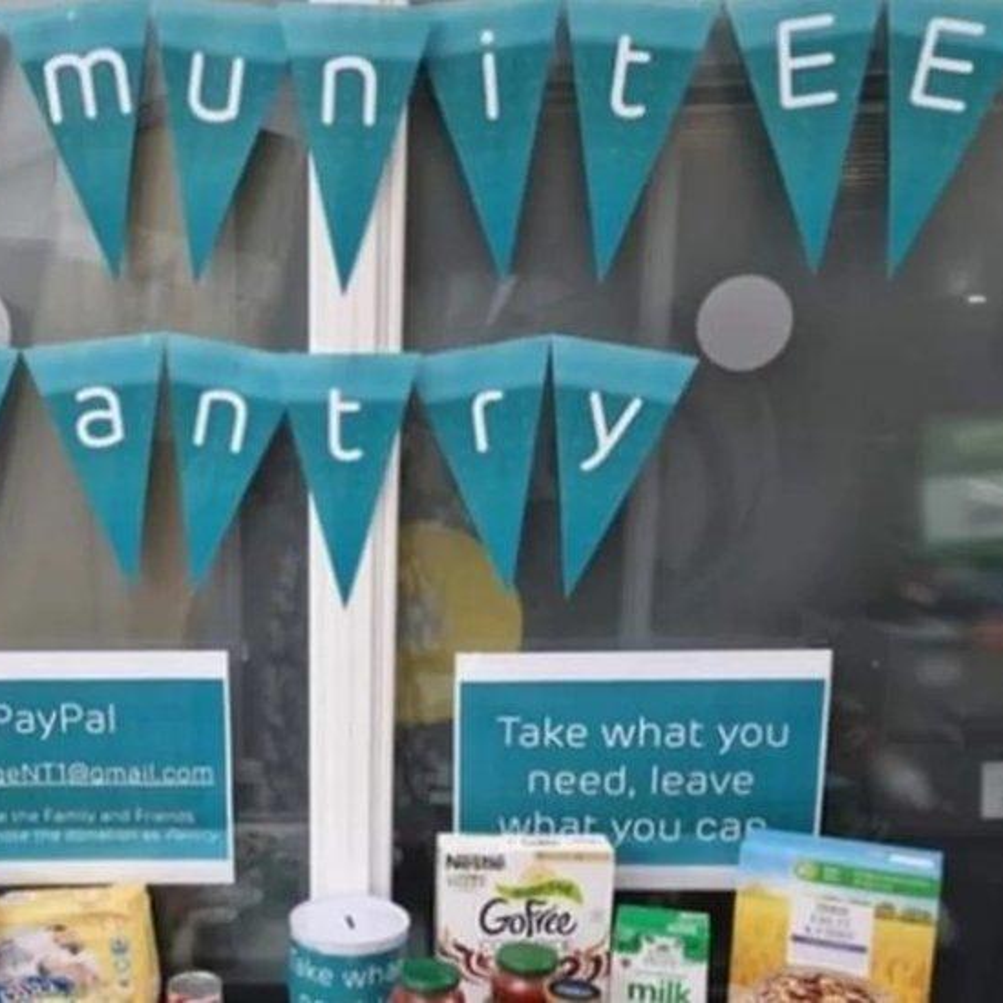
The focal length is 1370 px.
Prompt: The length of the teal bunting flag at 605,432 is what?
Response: roughly 0.197m

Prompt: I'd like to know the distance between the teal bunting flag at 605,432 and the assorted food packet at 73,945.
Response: roughly 0.594m

